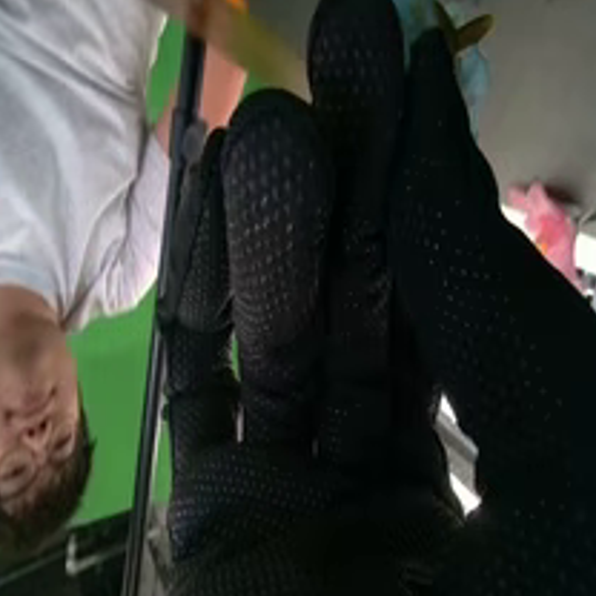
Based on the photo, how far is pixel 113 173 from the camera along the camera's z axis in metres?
0.550

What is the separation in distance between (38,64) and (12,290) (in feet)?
0.656

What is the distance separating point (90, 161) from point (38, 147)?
0.218ft

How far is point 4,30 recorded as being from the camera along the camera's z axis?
0.444 metres

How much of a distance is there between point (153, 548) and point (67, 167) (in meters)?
2.455

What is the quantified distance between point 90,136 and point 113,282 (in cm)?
15.6

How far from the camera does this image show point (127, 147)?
55.7 cm

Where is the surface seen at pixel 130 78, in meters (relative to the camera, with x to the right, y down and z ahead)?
(-0.285, -0.210, 0.543)

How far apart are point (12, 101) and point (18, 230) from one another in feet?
0.351

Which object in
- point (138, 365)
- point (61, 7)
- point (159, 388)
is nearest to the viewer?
point (159, 388)

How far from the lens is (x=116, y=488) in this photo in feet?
4.470

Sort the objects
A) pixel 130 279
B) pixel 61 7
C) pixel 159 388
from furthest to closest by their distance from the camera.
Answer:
1. pixel 130 279
2. pixel 61 7
3. pixel 159 388

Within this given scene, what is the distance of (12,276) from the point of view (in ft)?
1.640

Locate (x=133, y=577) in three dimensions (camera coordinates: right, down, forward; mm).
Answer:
(-176, 168, 347)

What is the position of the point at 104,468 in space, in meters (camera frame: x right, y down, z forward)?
(-0.792, 0.393, 1.324)

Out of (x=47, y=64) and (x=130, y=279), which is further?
(x=130, y=279)

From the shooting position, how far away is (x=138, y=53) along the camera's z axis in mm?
541

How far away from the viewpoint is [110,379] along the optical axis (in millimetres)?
1240

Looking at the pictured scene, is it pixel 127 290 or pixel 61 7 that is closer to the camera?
pixel 61 7

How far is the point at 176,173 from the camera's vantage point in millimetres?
321

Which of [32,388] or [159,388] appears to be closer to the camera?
[159,388]

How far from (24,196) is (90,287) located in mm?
130

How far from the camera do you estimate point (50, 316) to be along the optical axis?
52.8cm
